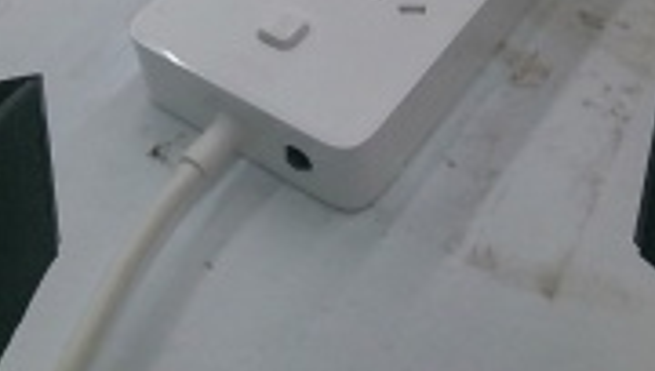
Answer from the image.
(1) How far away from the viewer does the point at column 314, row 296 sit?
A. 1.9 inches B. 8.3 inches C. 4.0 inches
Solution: B.
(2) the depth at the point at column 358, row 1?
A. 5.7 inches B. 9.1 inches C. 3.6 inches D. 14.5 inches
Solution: B.
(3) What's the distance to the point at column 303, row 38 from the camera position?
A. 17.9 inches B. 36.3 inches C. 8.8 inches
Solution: C.
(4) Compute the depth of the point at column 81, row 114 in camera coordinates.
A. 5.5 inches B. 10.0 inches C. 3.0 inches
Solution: B.
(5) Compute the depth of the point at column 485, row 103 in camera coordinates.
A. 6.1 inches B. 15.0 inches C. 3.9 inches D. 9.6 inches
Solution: D.
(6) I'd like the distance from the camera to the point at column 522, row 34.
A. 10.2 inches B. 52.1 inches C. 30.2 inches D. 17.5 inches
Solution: A.
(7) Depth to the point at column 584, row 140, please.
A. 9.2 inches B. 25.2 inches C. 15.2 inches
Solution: A.
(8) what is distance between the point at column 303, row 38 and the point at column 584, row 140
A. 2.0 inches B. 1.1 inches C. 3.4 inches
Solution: C.
